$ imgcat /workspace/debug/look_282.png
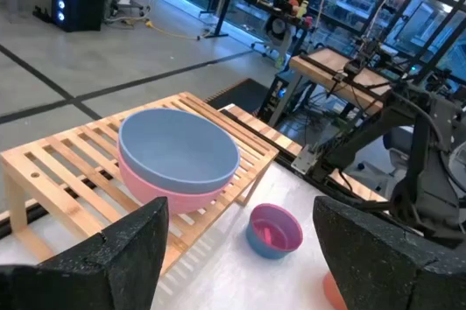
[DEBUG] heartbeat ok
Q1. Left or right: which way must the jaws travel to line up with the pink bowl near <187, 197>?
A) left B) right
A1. A)

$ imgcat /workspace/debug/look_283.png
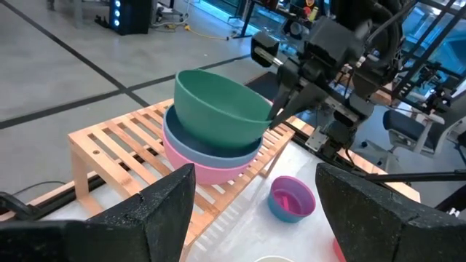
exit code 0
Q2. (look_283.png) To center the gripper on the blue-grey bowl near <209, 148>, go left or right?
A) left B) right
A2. A)

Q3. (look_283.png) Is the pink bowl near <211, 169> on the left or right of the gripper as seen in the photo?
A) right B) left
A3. B)

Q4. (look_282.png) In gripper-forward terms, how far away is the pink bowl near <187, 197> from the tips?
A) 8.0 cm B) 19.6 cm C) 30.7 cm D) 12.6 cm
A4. B)

